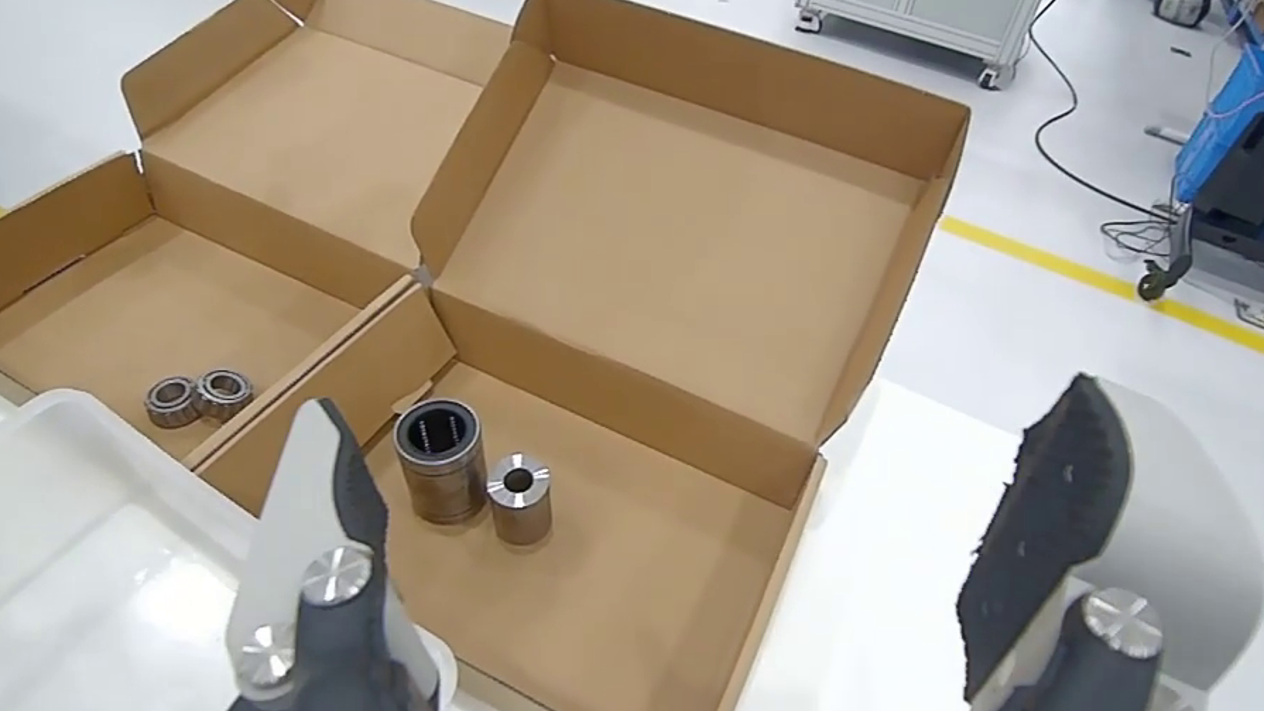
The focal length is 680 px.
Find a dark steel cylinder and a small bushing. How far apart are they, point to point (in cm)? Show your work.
Dark steel cylinder: at (439, 460), depth ≈ 39.5 cm
Small bushing: at (519, 501), depth ≈ 40.8 cm
Difference in the image plane ≈ 5.1 cm
Depth difference = 40.8 - 39.5 = 1.3 cm
Straight-line distance = √(difference in the image plane² + depth difference²) = √(5.1² + 1.3²) = 5.3 cm
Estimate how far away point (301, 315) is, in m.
0.542
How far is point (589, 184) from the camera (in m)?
0.496
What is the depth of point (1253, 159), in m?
1.772
